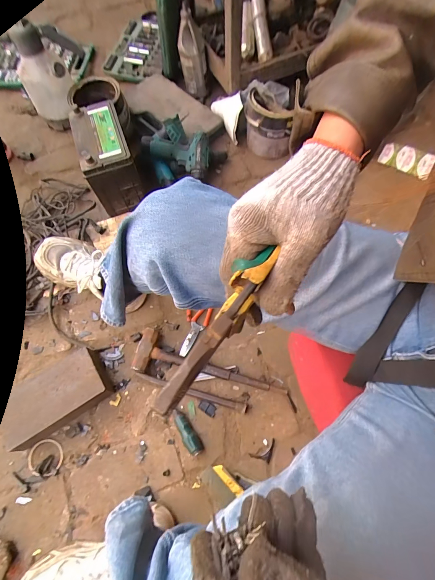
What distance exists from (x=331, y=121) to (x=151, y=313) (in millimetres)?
611

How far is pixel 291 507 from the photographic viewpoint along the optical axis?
17.4 cm

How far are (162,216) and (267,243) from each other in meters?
0.157

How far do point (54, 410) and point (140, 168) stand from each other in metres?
0.656

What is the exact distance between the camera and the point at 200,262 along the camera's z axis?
34.4 cm

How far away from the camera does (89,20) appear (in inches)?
36.96

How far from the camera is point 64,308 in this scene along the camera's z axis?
0.752 m

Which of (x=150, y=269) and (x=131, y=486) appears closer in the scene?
(x=150, y=269)

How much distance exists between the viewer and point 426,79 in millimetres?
247

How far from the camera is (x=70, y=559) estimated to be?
479 millimetres

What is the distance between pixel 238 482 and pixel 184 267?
0.503m

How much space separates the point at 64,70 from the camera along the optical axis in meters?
0.763

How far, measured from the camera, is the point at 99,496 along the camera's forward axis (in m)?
0.620

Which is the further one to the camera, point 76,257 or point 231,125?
point 231,125

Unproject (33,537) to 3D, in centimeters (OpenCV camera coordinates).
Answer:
(-36.6, 49.1, 59.7)

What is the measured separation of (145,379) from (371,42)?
0.667 m

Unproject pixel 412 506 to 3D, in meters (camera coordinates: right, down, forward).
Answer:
(0.169, 0.187, 0.261)

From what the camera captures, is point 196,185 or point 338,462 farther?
point 196,185

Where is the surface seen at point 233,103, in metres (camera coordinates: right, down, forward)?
(0.045, -0.511, 0.823)

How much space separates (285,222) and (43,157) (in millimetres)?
941

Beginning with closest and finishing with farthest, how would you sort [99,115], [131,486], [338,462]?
[338,462], [131,486], [99,115]

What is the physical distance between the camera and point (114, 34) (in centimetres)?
97.3

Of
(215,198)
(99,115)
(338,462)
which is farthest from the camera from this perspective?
(99,115)
